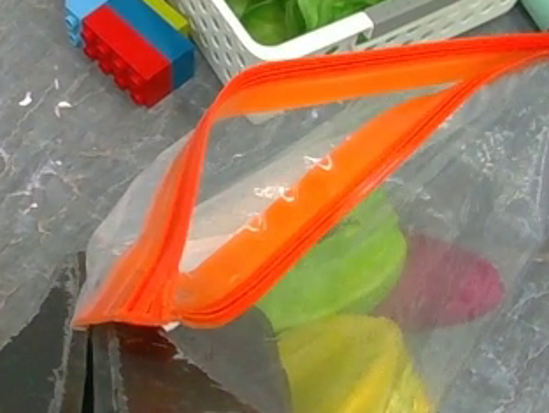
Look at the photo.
* **lens-to-point <156, 391> distance:** 8.3 cm
* **point <158, 39> z distance from camera:** 45.4 cm
* **lens-to-point <363, 28> distance:** 40.6 cm
* **depth to point <270, 262>:** 13.9 cm
